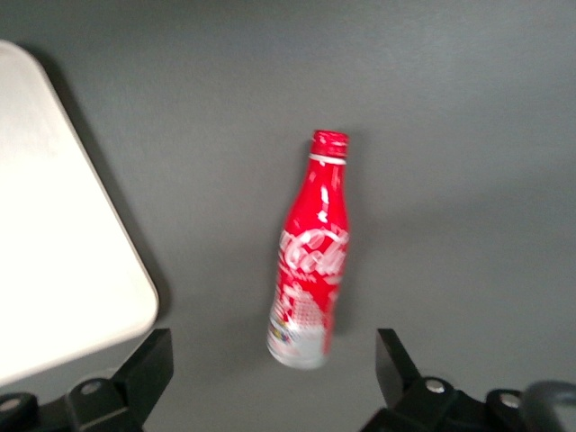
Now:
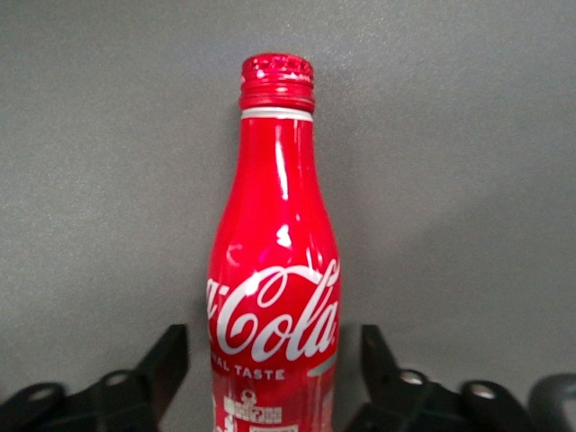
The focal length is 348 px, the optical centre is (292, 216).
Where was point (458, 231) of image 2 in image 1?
[417, 225]
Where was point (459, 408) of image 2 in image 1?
on the gripper
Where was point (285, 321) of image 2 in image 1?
[319, 256]
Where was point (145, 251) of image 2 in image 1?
[248, 213]
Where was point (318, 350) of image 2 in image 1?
[333, 272]
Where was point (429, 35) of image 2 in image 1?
[416, 116]
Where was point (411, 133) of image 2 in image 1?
[398, 168]
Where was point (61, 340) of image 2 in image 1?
[200, 252]
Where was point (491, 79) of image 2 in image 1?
[449, 144]
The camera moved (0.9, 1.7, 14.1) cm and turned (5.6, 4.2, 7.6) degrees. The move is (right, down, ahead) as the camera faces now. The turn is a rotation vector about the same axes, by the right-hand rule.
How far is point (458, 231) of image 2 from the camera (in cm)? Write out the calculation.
Match in image 1: (417, 225)
Lens distortion: small
Corrected for the turn = (417, 225) rotated by (-5.6, -4.2, -7.6) degrees = (392, 244)
Disparity in x = 392 - 458 = -66 px
Pixels from centre = 392 - 292 = 100 px
Depth = (focal length * move right - pixels from centre * move ahead) / disparity = (348 * 0.9 - 100 * 14.1) / (-66) = (313.2 - 1410) / (-66) = -1096.8 / (-66) = 16.6 cm
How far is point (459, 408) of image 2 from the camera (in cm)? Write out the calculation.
Match in image 1: it moves with the camera, so can't triangulate
Depth ≈ 9.3 cm
